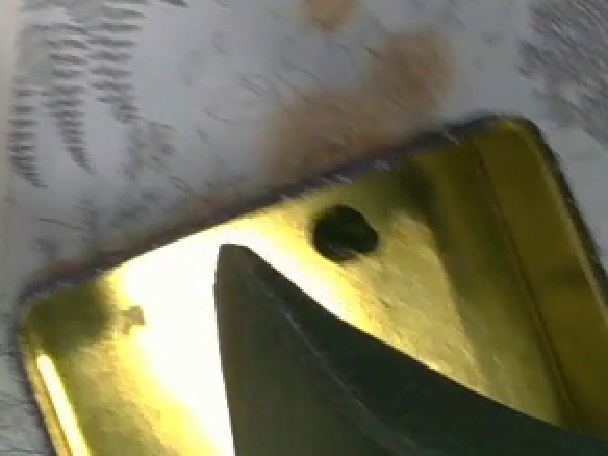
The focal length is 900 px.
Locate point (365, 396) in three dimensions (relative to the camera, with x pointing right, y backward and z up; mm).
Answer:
(5, -89, -15)

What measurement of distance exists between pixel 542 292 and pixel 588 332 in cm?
2.4

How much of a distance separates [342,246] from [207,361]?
61mm

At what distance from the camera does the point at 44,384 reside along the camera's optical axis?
299mm

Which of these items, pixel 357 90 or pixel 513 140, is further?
pixel 357 90

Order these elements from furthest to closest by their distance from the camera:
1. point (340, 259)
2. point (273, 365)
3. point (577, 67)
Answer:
point (577, 67)
point (340, 259)
point (273, 365)

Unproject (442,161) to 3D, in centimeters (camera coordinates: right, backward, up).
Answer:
(4.6, -33.3, 2.4)

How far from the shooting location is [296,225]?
1.051ft

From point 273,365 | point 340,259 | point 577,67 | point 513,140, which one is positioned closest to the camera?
point 273,365

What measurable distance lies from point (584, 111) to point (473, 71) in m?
0.043

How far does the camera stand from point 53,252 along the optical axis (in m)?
0.303

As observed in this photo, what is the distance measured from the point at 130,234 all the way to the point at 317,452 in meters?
0.226

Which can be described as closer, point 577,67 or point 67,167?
point 67,167

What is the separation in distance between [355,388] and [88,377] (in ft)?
0.756

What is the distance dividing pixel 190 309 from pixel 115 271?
0.095 feet

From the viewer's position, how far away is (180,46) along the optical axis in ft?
1.018

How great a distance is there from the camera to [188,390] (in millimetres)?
314

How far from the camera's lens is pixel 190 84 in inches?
12.29

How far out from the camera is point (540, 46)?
34.5cm

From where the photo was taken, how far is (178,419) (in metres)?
0.314

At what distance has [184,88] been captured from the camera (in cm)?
31.2

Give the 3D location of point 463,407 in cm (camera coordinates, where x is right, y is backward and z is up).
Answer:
(1.4, -8.9, -1.6)

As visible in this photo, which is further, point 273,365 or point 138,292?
point 138,292
